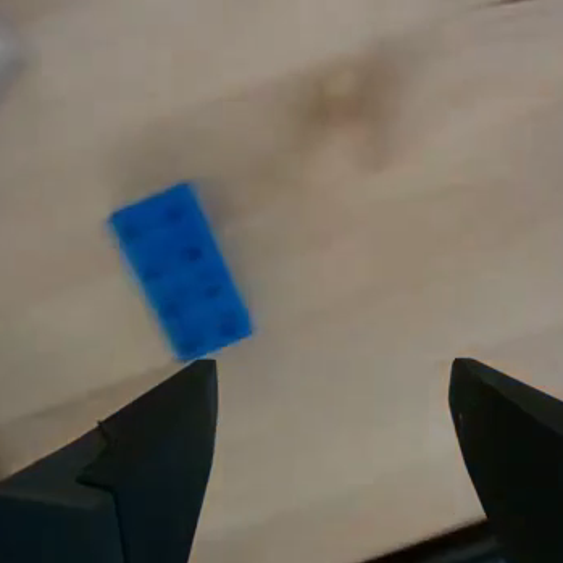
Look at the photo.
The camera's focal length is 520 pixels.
Input: Is the blue block located at (181, 292) to the gripper's left or to its right?
Options: right | left
Output: left
Input: How far is the blue block located at (181, 292) from me, looking through this camera?
Options: 212 mm | 109 mm
Output: 212 mm
